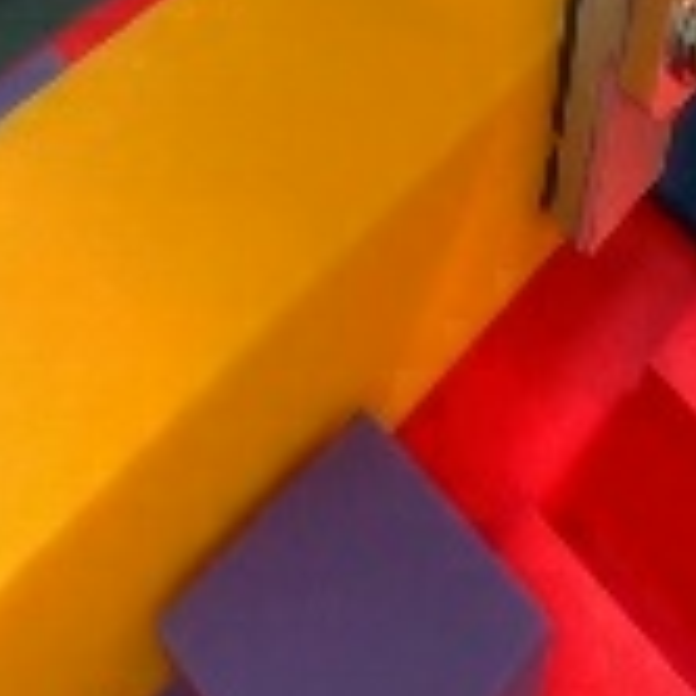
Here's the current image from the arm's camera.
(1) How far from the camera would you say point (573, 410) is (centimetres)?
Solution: 19.6
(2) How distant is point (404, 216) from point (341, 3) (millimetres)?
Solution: 24
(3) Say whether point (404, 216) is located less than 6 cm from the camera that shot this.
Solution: no
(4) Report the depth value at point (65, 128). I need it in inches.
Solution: 4.3
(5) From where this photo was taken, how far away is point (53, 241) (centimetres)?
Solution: 10.2
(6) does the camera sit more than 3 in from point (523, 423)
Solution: yes
